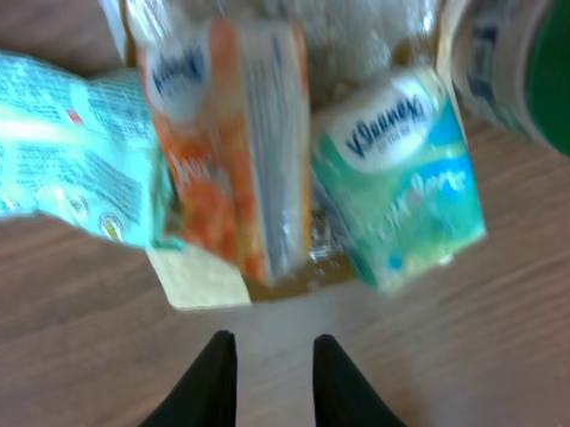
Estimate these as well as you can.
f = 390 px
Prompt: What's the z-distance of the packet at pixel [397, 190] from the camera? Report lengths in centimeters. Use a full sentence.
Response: Along the camera's viewing axis, the packet at pixel [397, 190] is 13.5 centimeters out.

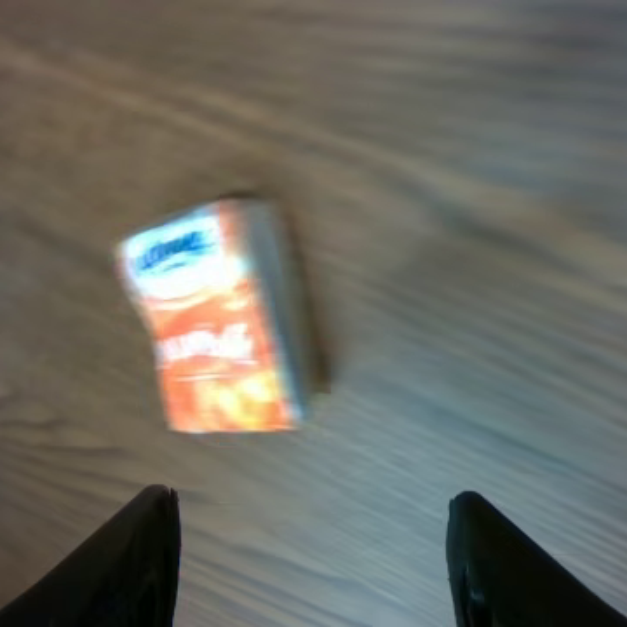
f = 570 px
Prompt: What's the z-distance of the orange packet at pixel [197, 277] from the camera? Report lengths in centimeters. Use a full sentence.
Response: Along the camera's viewing axis, the orange packet at pixel [197, 277] is 17.4 centimeters out.

